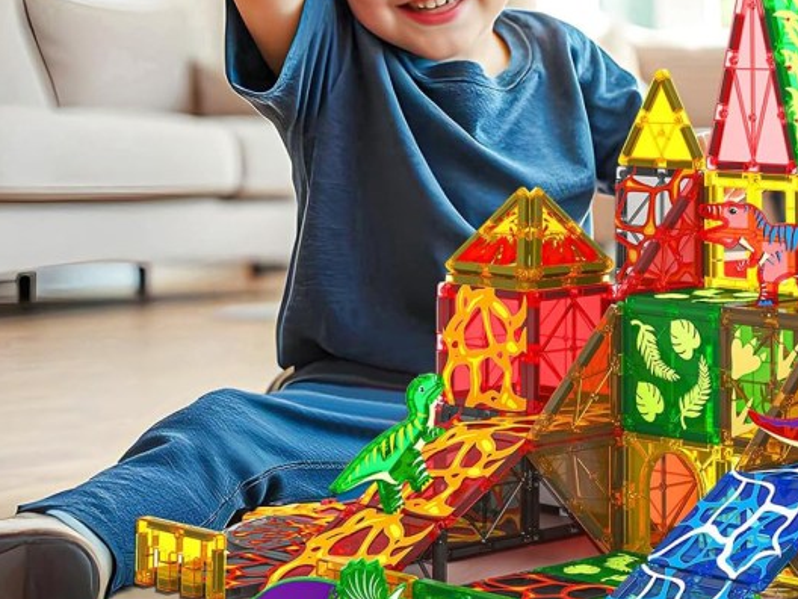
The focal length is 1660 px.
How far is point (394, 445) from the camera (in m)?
1.043
